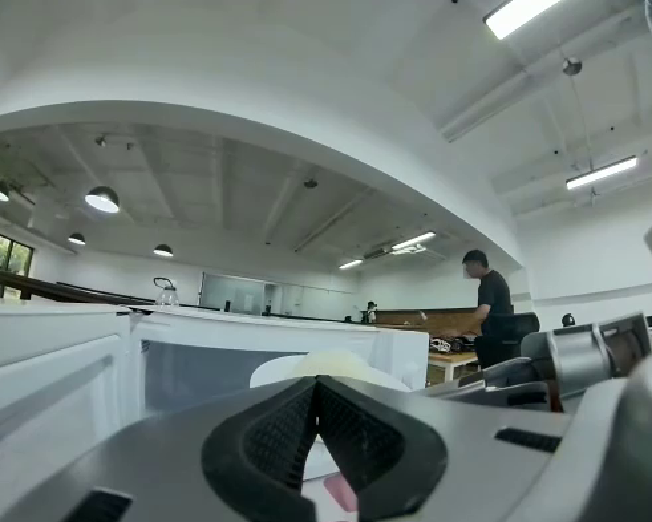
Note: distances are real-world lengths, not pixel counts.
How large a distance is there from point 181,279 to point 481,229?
6791 millimetres

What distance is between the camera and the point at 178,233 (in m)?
5.123

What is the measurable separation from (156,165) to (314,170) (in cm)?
313.0

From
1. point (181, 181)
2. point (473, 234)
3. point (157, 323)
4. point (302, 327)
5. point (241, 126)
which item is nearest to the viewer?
point (157, 323)

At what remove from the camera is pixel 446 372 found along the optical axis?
133.5cm

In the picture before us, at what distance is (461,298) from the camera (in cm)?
416.9

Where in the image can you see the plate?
(272,371)

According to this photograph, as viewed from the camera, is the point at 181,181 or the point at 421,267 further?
the point at 421,267

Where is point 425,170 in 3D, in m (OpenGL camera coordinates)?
(0.991, 0.903, -1.825)

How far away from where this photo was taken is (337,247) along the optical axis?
253.10 inches

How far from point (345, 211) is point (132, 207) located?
19.418 ft

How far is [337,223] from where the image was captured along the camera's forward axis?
4.991 metres

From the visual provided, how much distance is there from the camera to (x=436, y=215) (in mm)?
1980

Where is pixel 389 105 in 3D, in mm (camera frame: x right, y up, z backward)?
(703, 1683, -1856)

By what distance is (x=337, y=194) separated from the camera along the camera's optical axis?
156.08 inches

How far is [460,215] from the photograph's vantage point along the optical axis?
6.415 ft

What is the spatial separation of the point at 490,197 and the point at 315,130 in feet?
10.087

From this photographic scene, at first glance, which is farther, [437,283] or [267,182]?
[437,283]
